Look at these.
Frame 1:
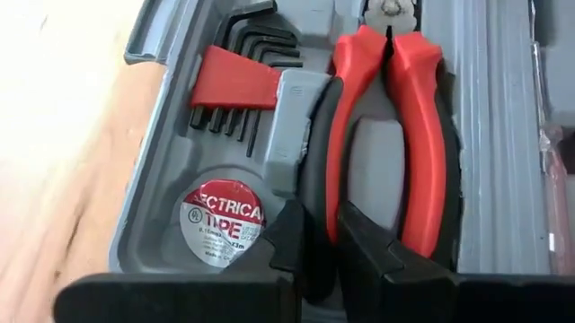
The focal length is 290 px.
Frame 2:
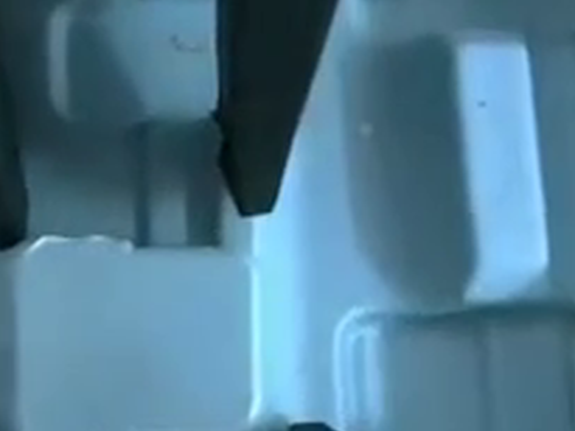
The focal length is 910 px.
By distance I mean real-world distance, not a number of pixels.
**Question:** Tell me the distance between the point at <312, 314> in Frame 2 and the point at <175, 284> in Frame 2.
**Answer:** about 0.7 inches

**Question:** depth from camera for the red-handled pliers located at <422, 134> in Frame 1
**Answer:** about 4.2 inches

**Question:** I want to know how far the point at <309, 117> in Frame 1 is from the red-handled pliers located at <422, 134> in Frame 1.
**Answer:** about 1.7 inches

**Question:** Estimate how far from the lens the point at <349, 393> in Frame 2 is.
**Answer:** about 4.1 inches

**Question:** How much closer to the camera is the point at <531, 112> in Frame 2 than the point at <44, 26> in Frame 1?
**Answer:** 1.8 inches

